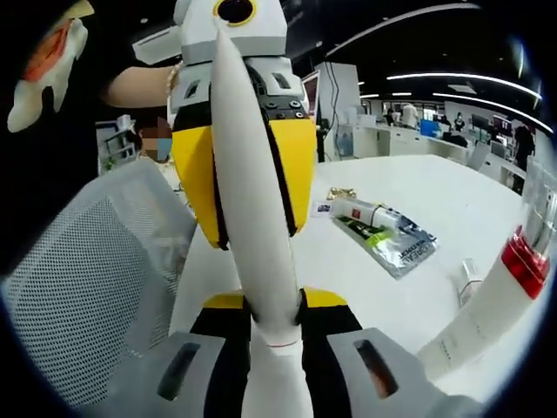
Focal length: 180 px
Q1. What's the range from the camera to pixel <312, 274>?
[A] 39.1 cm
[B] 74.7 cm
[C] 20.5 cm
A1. [C] 20.5 cm

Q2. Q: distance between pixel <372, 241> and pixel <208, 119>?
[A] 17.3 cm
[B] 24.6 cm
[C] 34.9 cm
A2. [B] 24.6 cm

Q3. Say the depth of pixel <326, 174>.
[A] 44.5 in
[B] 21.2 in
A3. [B] 21.2 in

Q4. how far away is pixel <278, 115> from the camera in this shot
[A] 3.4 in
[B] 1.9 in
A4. [A] 3.4 in

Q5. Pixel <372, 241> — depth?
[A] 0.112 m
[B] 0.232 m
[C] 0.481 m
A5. [B] 0.232 m

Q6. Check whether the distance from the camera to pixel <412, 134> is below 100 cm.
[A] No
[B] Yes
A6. [A] No

